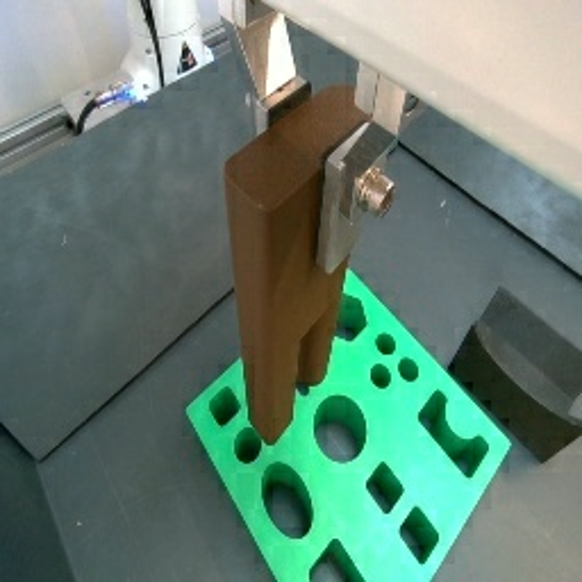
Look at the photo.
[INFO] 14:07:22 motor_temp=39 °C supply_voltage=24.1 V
In the actual world, point (23, 355) is how far from the point seen at (292, 262) (metres)? Answer in JSON.

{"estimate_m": 0.360}

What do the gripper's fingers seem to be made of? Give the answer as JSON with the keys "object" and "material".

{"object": "gripper fingers", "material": "metal"}

What depth would a depth sensor at the camera report for the point seen at (292, 262) (metres)? Answer in JSON.

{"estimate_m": 0.131}

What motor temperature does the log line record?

The log line records a motor temperature of 39 °C.

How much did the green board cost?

The photo doesn't show what the green board cost, so I can't tell.

Quick one: depth of point (248, 319) (metres)? Answer in JSON.

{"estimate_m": 0.151}

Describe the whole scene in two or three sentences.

A metal gripper holds a brown two-pronged block above a bright green board with holes of various shapes. The board rests on a dark grey surface with dark panels around it, and a dark block with a curved face sits to the right. Part of a white machine with a cable is visible in the top left.

